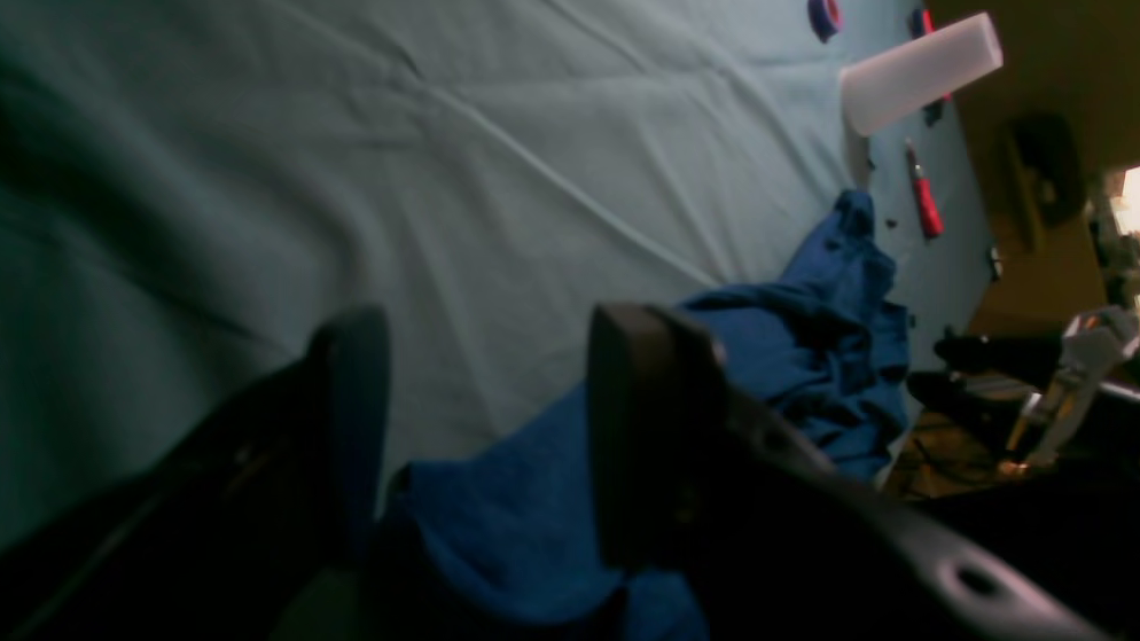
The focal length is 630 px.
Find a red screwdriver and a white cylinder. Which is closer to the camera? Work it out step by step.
Red screwdriver: pixel (930, 217), depth ≈ 84.0 cm
White cylinder: pixel (926, 68), depth ≈ 67.2 cm
Depths: 67.2 < 84.0
Closer to the camera: white cylinder
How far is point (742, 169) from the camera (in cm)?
50.3
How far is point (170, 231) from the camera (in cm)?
21.2
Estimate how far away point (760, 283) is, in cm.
45.0
